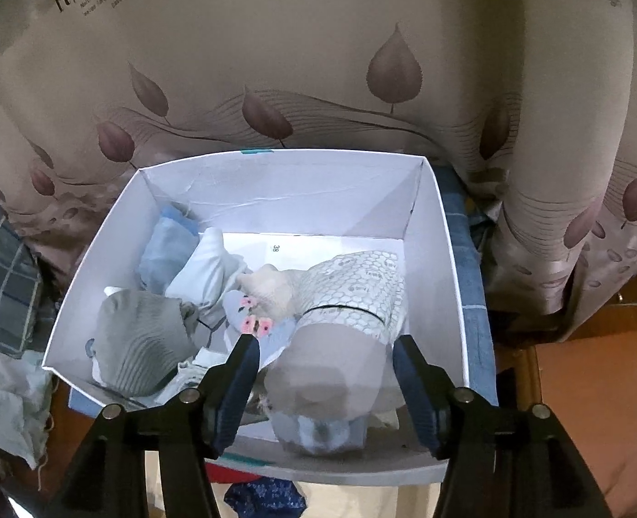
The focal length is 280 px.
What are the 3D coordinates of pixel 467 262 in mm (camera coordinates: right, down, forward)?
(164, 3, 278)

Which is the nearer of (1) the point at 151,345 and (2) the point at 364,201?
(1) the point at 151,345

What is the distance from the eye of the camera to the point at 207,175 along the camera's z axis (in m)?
0.259

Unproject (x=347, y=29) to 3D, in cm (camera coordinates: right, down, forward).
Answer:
(2.4, -19.8, 17.9)

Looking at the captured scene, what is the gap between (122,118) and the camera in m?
0.282

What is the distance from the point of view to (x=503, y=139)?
26.0 cm

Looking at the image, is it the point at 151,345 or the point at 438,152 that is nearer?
the point at 151,345

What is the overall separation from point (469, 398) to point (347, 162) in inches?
8.25

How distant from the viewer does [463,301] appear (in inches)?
10.03

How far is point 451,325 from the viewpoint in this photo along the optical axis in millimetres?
143

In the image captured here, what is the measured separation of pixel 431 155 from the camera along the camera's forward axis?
300 mm

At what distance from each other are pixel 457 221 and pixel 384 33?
0.228m

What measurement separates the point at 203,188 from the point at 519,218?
0.332m

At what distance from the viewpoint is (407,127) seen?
10.59 inches

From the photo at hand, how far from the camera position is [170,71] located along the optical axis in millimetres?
223

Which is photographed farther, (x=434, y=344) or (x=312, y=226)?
(x=312, y=226)

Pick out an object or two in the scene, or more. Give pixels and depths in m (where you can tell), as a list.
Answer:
- honeycomb-printed underwear (354, 287)
- dark blue underwear (264, 502): 0.241 m
- leaf-patterned curtain (327, 49): 0.200 m

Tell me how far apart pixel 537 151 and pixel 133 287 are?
1.342 ft
